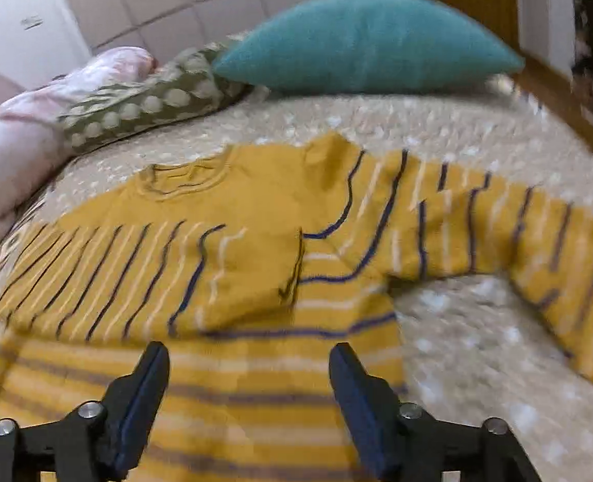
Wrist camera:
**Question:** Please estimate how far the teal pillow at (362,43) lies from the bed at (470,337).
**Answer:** 368 mm

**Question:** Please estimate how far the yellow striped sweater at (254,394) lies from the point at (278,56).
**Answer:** 398 mm

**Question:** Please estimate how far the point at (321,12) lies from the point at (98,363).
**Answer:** 500 mm

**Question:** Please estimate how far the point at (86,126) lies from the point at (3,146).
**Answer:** 189 mm

